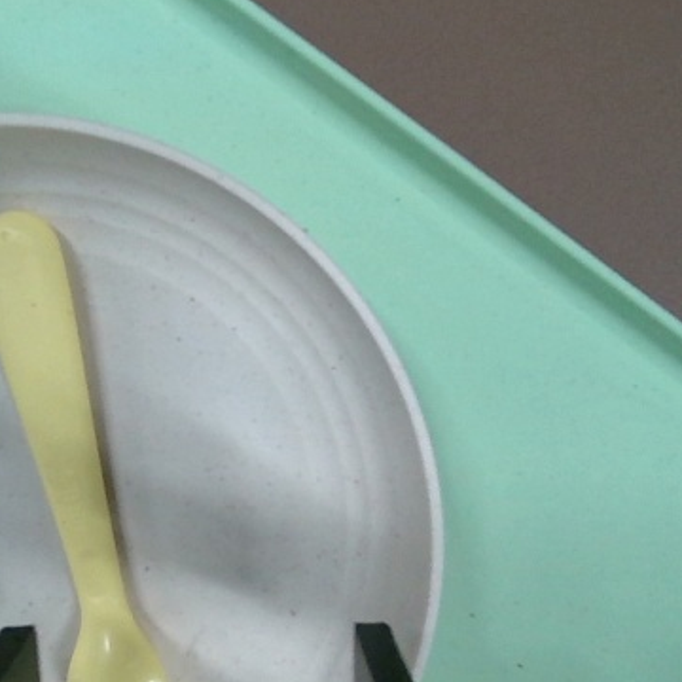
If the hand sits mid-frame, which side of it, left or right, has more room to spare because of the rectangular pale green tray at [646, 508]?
Left
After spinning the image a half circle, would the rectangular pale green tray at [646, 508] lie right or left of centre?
Left
